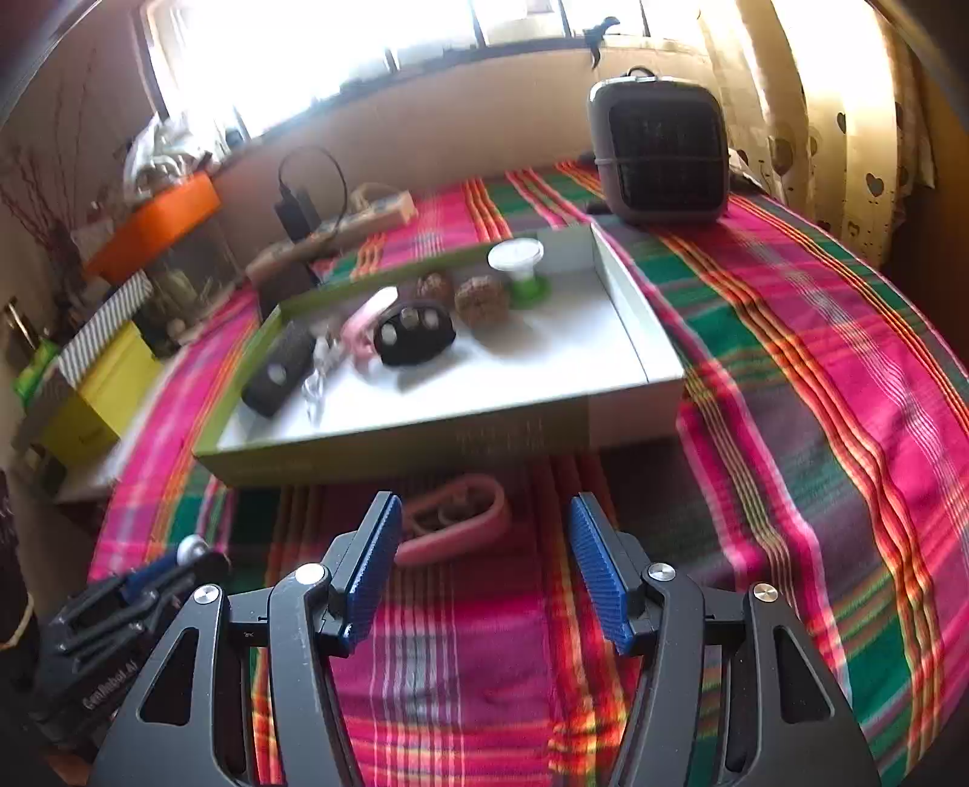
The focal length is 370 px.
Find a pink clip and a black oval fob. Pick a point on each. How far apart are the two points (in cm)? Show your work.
Pink clip: at (459, 536), depth ≈ 12.7 cm
Black oval fob: at (412, 332), depth ≈ 20.7 cm
Gap across the image ≈ 9.4 cm
Depth gap = 20.7 − 12.7 = 8.0 cm
Total distance = √(gap across the image² + depth gap²) = √(9.4² + 8.0²) = 12.3 cm
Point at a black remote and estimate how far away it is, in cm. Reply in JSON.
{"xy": [287, 364], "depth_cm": 22.1}
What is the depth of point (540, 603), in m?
0.114
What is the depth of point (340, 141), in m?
0.449
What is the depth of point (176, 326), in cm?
43.9
